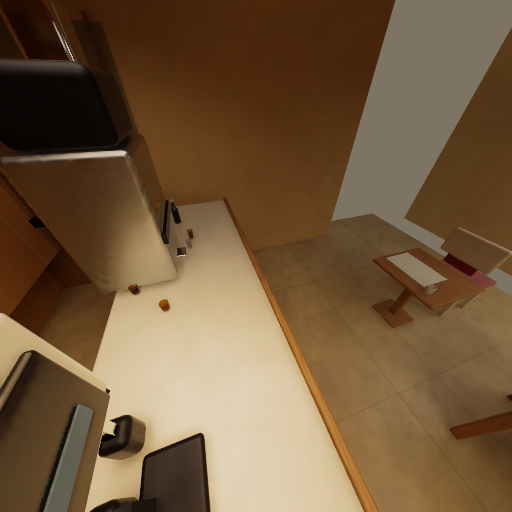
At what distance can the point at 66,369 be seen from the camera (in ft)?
1.180

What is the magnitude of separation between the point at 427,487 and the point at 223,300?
2.008 m

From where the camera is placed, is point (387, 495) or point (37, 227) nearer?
point (387, 495)

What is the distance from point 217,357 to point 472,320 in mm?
3267

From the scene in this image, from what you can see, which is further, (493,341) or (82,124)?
(493,341)

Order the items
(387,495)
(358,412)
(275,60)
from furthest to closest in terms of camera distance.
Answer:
(275,60), (358,412), (387,495)

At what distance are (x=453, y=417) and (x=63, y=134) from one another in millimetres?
3292

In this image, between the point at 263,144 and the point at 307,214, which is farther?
the point at 307,214

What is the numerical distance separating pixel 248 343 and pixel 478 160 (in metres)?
4.662

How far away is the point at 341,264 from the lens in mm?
3189

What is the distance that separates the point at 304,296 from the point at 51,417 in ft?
8.515

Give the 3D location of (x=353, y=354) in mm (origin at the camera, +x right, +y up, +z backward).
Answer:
(1067, -1078, -2078)

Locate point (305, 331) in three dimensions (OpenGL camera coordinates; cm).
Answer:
(59.4, -90.7, -228.1)

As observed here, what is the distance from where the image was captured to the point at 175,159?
2.236 metres

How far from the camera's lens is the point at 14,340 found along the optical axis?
29.6cm

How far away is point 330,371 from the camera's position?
195.0 cm

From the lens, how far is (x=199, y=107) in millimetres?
2014

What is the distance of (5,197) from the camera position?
1.691 m

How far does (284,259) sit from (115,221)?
2605mm

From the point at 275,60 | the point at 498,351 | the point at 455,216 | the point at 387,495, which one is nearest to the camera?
the point at 387,495

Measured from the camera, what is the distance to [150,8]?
5.054 ft

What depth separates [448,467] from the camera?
1447mm

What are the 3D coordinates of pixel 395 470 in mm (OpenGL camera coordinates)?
(1054, -1620, -1435)
